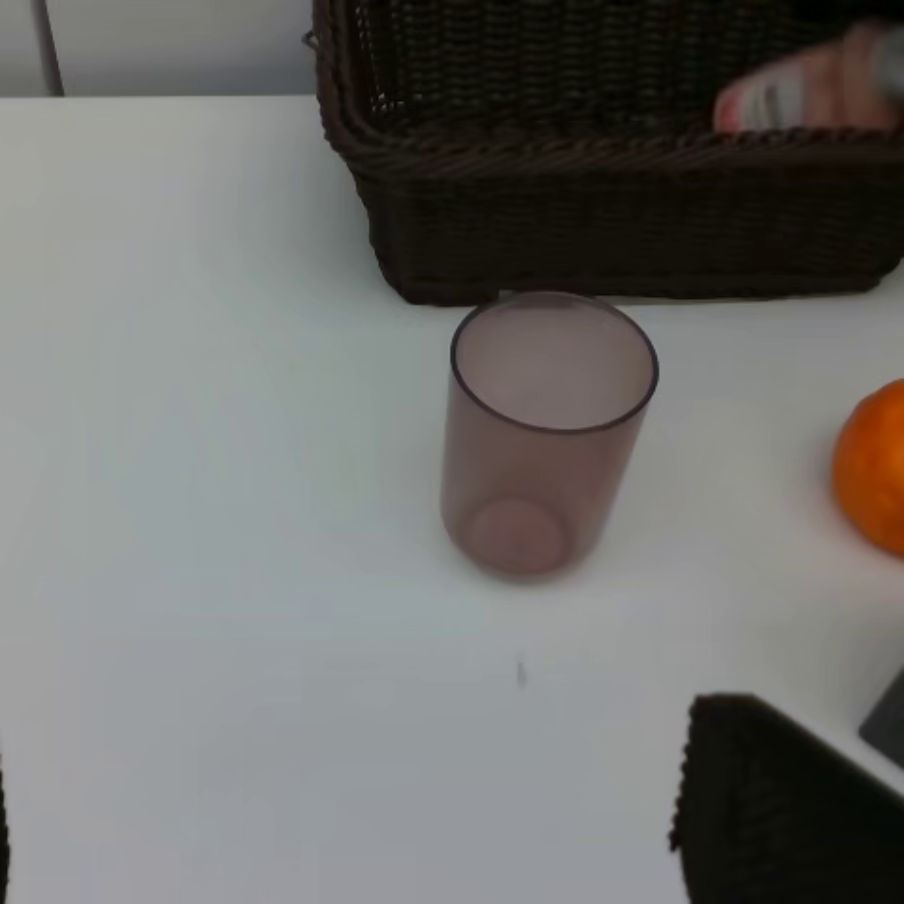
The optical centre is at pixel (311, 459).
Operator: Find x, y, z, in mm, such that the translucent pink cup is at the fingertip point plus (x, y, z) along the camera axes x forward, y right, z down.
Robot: (283, 83, -61)
